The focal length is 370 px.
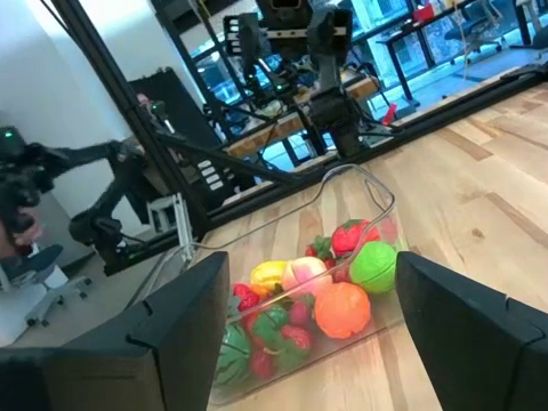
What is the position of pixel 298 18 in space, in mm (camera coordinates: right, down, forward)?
(35, -267, 527)

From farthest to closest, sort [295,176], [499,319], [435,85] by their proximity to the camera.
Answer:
1. [435,85]
2. [295,176]
3. [499,319]

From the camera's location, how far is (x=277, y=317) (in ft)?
1.02

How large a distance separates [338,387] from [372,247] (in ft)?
0.38

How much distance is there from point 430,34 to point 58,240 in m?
4.45

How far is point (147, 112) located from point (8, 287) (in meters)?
4.05

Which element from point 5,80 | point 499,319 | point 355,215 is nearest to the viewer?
point 499,319

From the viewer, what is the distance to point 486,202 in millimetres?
420

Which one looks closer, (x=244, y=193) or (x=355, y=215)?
(x=355, y=215)

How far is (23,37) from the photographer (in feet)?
11.77

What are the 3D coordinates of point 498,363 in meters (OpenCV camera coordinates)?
(0.040, 0.028, 0.064)

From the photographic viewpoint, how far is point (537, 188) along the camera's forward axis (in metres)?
0.40

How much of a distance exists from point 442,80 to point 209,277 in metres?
3.81

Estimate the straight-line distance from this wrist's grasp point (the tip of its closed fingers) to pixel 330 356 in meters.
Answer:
0.26

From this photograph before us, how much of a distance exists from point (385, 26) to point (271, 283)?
353.3cm

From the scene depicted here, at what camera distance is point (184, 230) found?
76.3 cm

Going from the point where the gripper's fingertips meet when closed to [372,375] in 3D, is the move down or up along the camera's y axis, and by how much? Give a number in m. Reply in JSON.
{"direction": "down", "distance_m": 0.117}

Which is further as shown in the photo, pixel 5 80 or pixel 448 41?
pixel 5 80

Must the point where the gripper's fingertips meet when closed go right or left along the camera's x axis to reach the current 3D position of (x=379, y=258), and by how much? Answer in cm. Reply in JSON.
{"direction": "right", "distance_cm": 7.3}

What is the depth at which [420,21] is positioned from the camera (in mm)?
3272

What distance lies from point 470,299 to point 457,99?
781mm

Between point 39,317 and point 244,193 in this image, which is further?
point 39,317

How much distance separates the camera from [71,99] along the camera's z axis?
375.9 centimetres

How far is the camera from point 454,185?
0.49 m

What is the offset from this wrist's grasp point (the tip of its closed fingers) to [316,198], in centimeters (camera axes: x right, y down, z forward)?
(6.6, -3.2, 58.2)

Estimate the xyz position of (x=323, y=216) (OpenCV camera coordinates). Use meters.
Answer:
(0.081, 0.017, 0.604)

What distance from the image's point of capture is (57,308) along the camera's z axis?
4030 millimetres
